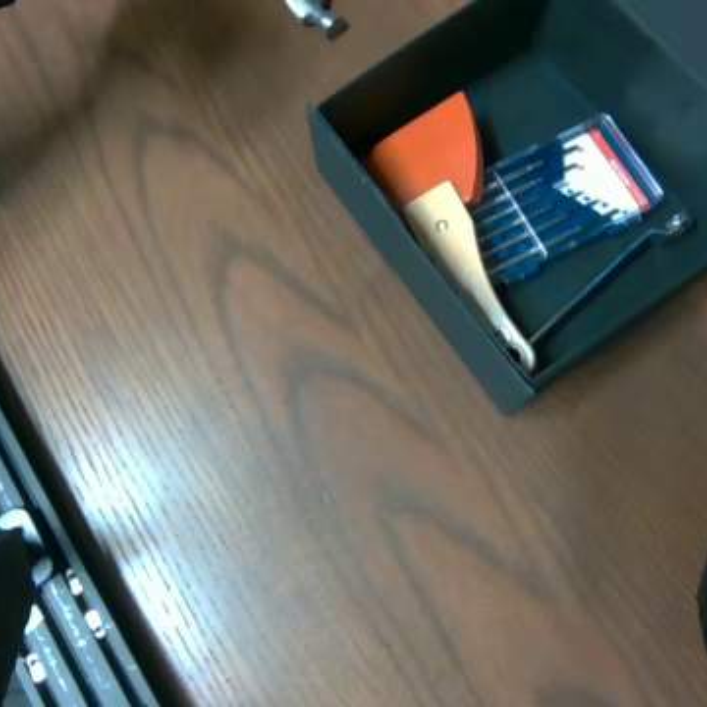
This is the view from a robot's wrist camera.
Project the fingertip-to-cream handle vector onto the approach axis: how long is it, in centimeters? around 30.4 cm
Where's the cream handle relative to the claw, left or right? right
